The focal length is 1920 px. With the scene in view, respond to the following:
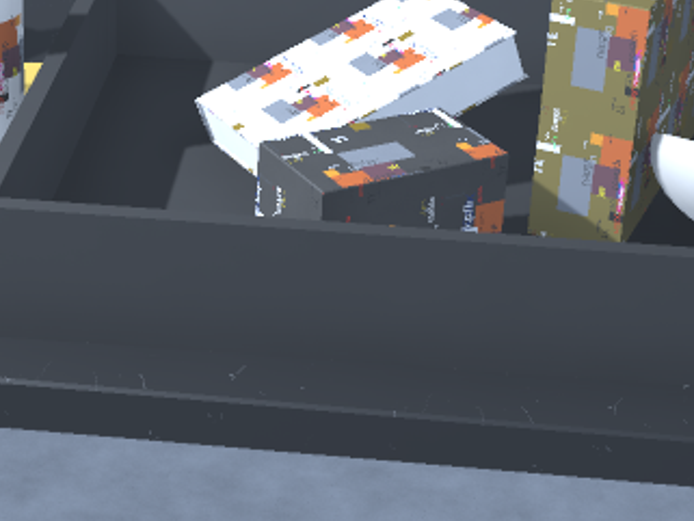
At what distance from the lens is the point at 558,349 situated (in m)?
0.99

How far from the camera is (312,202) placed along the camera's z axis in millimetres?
1007

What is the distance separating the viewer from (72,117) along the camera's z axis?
118.5 centimetres

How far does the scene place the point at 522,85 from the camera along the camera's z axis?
1.33 meters

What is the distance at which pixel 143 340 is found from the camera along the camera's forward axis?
998mm

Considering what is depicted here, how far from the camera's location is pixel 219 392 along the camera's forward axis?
96.5 cm

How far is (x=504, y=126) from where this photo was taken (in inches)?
49.96

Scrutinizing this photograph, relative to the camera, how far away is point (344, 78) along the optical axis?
117.2 cm

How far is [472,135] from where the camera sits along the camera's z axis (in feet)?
3.51
